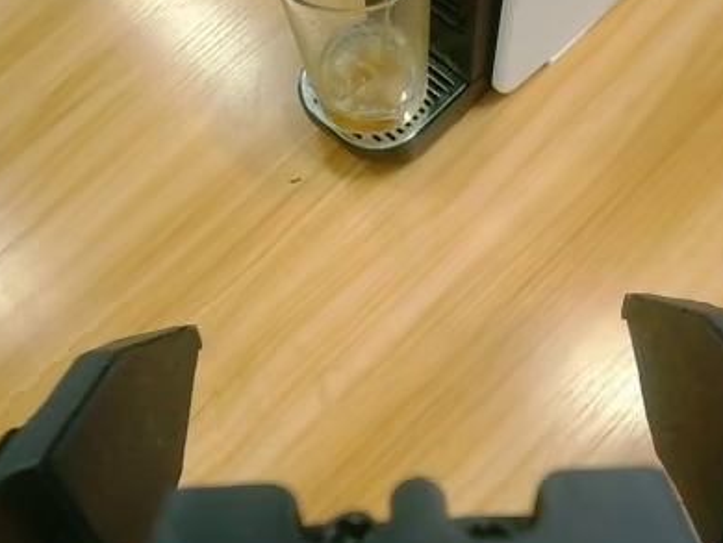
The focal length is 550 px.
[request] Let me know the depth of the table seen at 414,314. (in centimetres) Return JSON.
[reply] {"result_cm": 31.2}
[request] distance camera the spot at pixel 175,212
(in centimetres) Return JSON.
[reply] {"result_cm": 35.6}
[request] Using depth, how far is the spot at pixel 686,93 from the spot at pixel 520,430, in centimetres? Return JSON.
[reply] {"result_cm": 23.9}
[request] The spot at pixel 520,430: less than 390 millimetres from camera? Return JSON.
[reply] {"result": true}
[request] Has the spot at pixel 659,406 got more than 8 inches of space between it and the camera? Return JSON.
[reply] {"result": false}
